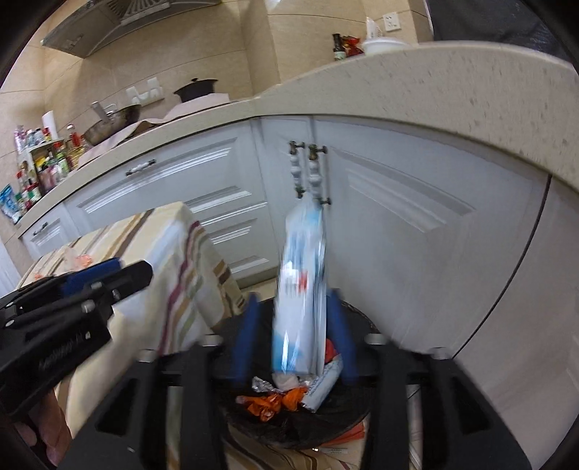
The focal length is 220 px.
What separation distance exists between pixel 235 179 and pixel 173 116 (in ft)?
1.188

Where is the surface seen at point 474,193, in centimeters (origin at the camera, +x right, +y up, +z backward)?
(13.5, 3.7, -12.0)

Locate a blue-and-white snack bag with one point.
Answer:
(302, 289)

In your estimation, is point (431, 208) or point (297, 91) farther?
point (297, 91)

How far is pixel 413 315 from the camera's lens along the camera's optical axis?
0.244 metres

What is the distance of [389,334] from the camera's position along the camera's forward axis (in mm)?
317

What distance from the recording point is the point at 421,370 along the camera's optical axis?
0.064 m

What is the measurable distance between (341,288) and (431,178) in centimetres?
34.3

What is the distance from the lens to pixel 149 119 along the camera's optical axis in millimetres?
550

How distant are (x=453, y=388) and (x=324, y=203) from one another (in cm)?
35.5

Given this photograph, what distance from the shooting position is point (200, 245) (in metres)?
0.429

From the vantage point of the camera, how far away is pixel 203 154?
2.120ft

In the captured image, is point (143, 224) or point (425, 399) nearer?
point (425, 399)

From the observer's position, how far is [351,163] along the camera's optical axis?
278mm

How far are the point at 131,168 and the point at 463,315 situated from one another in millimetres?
863

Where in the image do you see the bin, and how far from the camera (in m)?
(347, 416), 0.222 m

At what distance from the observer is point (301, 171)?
0.415 m

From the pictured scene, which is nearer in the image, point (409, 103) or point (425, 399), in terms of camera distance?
point (425, 399)

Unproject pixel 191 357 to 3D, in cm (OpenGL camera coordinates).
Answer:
(-3.8, -4.3, -6.9)
